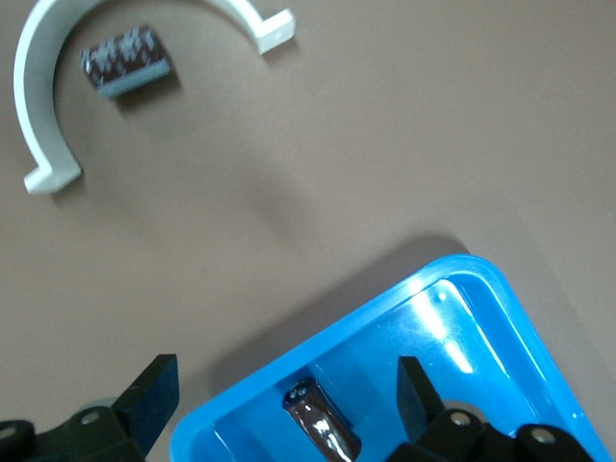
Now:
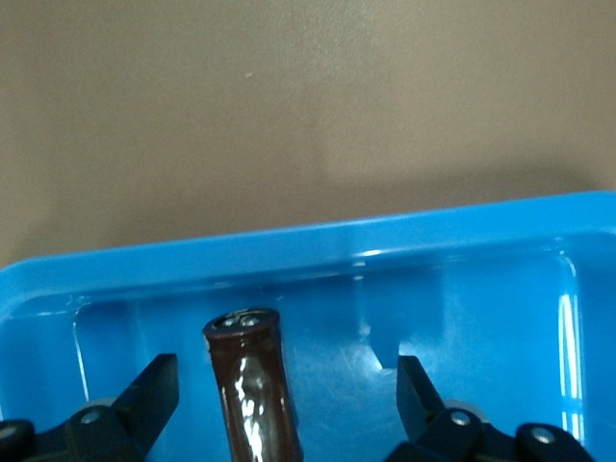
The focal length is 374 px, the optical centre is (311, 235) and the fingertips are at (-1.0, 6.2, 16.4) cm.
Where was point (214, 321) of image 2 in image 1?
[285, 398]
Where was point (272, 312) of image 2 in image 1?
[310, 379]
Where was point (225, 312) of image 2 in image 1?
[288, 389]
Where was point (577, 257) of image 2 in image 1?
[460, 283]
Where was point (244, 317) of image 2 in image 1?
[299, 389]
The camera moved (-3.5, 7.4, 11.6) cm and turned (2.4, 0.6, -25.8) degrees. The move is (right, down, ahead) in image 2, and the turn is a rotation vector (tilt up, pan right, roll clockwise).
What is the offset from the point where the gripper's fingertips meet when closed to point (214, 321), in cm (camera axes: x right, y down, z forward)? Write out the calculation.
In image 1: (285, 398)
Lens distortion: small
Without the rotation = (285, 398) rotated by (-2.4, -0.6, 25.8) degrees = (207, 388)
Disparity in y = 388 - 321 = 67 px
Pixels from centre = 388 - 235 = 153 px
Depth = (focal length * move down - pixels from centre * move ahead) / disparity = (374 * 7.4 - 153 * 11.6) / 67 = (2767.6 - 1774.8) / 67 = 992.8 / 67 = 14.8 cm
Right of the camera = (x - centre x) * depth / focal length = (214 - 311) * 14.8 / 374 = -3.8 cm
Down from the camera = (y - centre y) * depth / focal length = (321 - 235) * 14.8 / 374 = 3.4 cm
Offset = (right, down, depth) - fingertips = (-3.8, 3.4, 14.8) - (-1.0, 6.2, 16.4) = (-2.8, -2.8, -1.6) cm
Between the fingers? no
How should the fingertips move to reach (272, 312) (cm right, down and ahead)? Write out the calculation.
In image 1: (310, 379)
Lens distortion: small
Without the rotation = (310, 379) rotated by (-2.4, -0.6, 25.8) degrees = (239, 381)
Disparity in y = 381 - 312 = 69 px
Pixels from centre = 381 - 235 = 146 px
Depth = (focal length * move down - pixels from centre * move ahead) / disparity = (374 * 7.4 - 146 * 11.6) / 69 = (2767.6 - 1693.6) / 69 = 1074 / 69 = 15.6 cm
Right of the camera = (x - centre x) * depth / focal length = (272 - 311) * 15.6 / 374 = -1.6 cm
Down from the camera = (y - centre y) * depth / focal length = (312 - 235) * 15.6 / 374 = 3.2 cm
Offset = (right, down, depth) - fingertips = (-1.6, 3.2, 15.6) - (-1.0, 6.2, 16.4) = (-0.6, -3.0, -0.8) cm
Between the fingers? no
